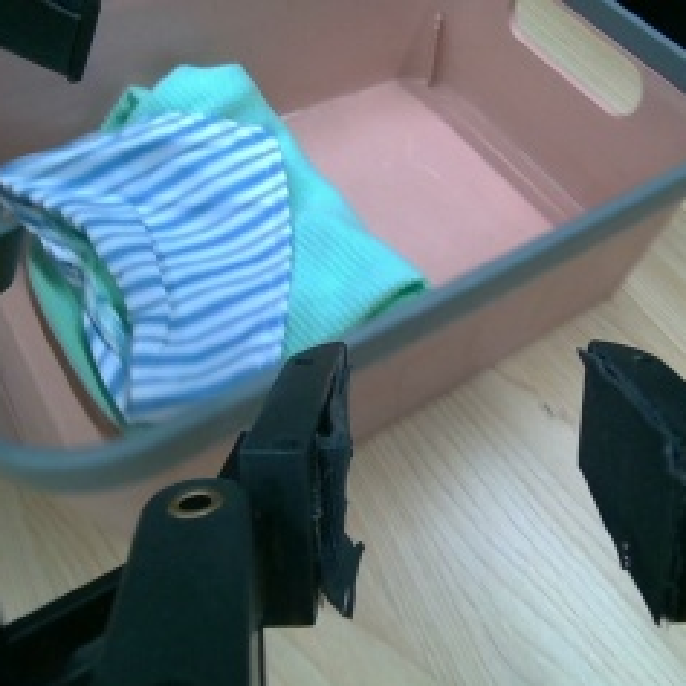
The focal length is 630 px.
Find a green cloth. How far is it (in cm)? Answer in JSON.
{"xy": [351, 279], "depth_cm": 23.3}
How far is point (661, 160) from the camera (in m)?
0.261
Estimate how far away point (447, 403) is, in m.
0.247
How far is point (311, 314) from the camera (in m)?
0.229
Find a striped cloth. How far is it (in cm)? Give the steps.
Position in the image: (151, 209)
Edge pixels: (81, 294), (286, 191)
Size in the image = √((286 − 81)² + (294 − 191)²) = 229 px
Actual size ≈ 8.5 cm
Depth = focal length × actual size ÷ size in the image = 630 × 8.5 ÷ 229 = 23.4 cm
